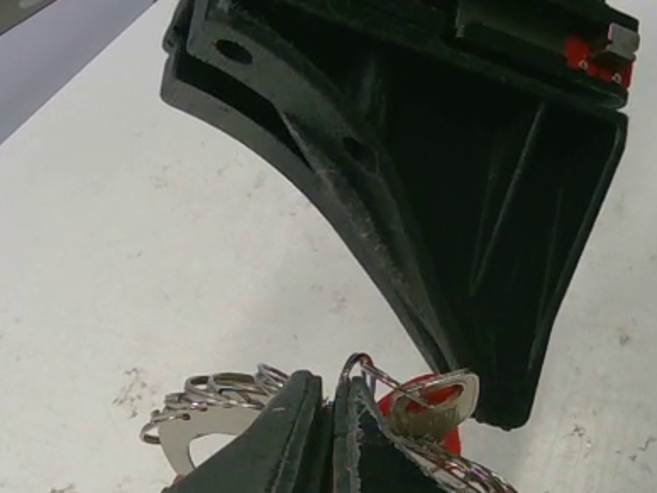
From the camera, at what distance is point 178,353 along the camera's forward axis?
0.429 meters

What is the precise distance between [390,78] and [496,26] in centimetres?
2.5

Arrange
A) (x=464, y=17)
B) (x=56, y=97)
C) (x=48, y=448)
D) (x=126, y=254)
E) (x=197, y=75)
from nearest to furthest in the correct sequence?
(x=464, y=17) < (x=197, y=75) < (x=48, y=448) < (x=126, y=254) < (x=56, y=97)

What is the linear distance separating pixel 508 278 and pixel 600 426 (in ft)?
0.568

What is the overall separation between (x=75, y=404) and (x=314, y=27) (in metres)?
0.340

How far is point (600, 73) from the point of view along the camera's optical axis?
16.5 cm

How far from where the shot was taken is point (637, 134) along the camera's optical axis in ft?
1.458

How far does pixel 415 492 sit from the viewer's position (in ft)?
0.272

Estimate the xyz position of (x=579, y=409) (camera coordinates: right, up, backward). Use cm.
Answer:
(11.3, -7.3, -31.9)

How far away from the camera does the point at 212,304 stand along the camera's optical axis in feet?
1.484

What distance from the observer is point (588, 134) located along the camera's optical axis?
173 millimetres

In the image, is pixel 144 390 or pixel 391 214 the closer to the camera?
pixel 391 214

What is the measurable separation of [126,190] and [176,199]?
59 millimetres

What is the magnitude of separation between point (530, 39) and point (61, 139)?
607 mm

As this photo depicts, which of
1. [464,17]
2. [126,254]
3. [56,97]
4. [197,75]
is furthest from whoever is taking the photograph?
[56,97]

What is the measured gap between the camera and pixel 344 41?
15.1 cm

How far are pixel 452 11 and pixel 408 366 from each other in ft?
0.789

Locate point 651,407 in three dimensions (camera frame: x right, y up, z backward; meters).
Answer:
(0.140, -0.070, -0.308)

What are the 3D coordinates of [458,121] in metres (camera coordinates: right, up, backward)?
(0.029, 0.028, -0.165)

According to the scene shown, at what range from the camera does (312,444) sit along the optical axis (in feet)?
0.357

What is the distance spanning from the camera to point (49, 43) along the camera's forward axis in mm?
814

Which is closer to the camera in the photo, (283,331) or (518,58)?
(518,58)

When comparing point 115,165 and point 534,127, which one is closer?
point 534,127
